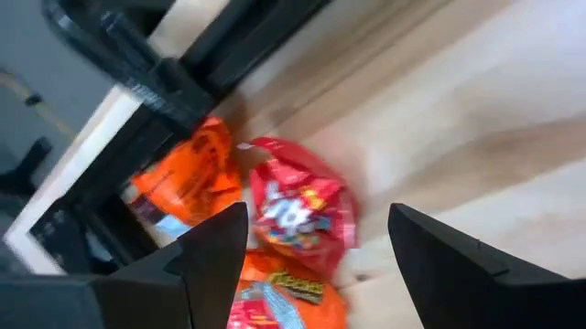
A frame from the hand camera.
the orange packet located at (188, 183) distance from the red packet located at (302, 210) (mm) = 50
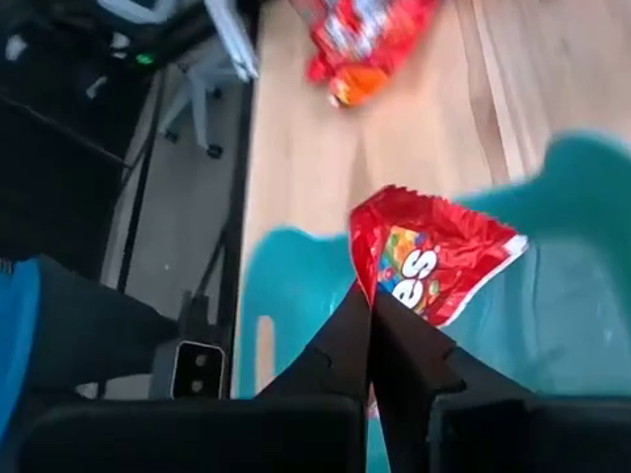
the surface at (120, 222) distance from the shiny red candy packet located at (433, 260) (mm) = 2220
